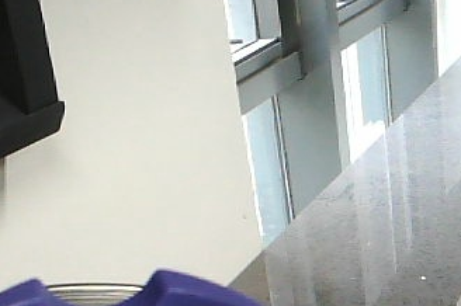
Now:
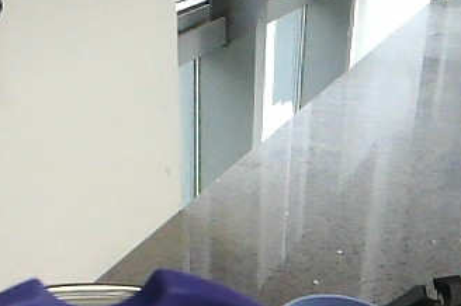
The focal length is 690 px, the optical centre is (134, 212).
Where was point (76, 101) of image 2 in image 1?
[147, 167]
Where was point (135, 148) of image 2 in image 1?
[209, 199]
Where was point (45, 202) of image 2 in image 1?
[128, 262]
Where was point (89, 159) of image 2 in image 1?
[165, 217]
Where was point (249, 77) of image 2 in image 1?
[330, 106]
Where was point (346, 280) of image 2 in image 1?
out of view
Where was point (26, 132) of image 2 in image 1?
[103, 202]
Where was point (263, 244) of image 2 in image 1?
[346, 278]
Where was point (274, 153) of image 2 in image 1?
[355, 183]
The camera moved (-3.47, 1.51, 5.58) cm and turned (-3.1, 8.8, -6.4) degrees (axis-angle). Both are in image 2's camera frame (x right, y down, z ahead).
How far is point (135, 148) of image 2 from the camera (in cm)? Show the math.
Match in image 1: (209, 199)
Lens distortion: small
Corrected for the turn = (209, 199) rotated by (3.1, -8.8, 6.4) degrees = (106, 164)
Shift in x = 106 - 135 = -29 px
Pixels from centre = 106 - 134 = -28 px
Depth = (focal length * move right - pixels from centre * move ahead) / shift = (690 * (-3.47) - (-28) * 5.58) / (-29) = (-2394.3 - (-156.24)) / (-29) = -2238.06 / (-29) = 77.2 cm
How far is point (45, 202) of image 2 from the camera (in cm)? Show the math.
Match in image 1: (128, 262)
Lens distortion: small
Corrected for the turn = (128, 262) rotated by (3.1, -8.8, 6.4) degrees = (18, 218)
Shift in x = 18 - 45 = -27 px
Pixels from centre = 18 - 134 = -116 px
Depth = (focal length * move right - pixels from centre * move ahead) / shift = (690 * (-3.47) - (-116) * 5.58) / (-27) = (-2394.3 - (-647.28)) / (-27) = -1747.02 / (-27) = 64.7 cm
